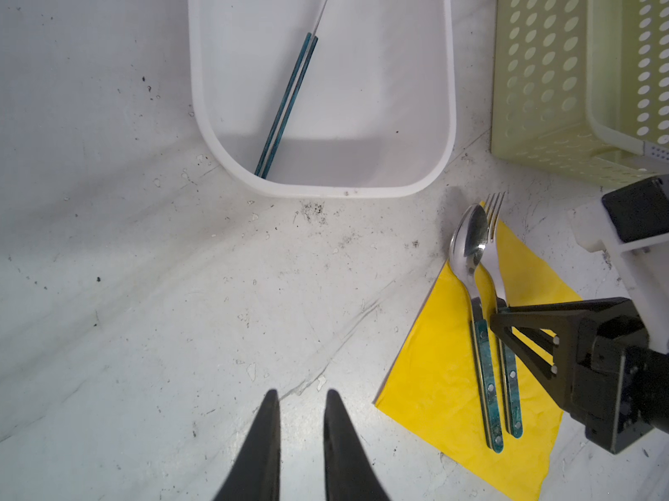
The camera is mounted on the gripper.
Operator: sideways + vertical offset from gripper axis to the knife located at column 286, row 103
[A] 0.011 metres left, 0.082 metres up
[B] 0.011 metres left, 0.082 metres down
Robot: A
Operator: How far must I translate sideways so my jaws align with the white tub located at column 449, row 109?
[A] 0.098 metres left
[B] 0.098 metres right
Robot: B
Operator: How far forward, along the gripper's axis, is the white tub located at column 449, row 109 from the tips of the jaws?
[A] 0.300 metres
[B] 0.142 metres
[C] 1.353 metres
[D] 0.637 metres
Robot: B
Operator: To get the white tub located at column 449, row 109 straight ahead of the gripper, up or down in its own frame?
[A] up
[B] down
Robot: A
